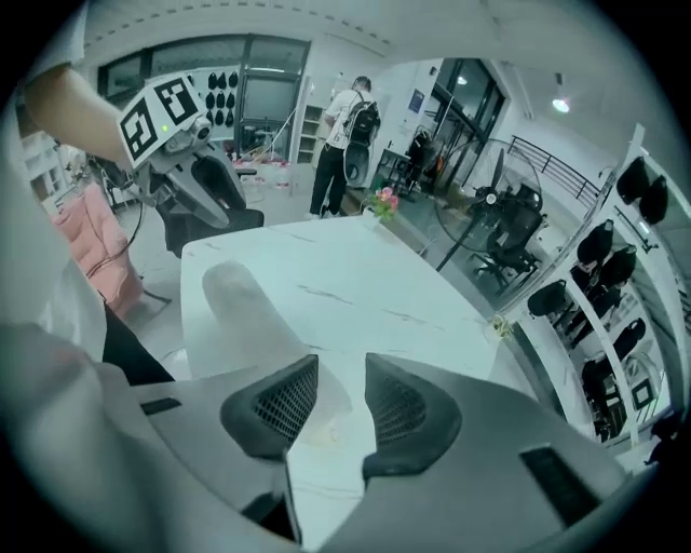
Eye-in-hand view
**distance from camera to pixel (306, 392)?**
9 cm

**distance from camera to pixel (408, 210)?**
263 cm

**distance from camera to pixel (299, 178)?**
232 cm

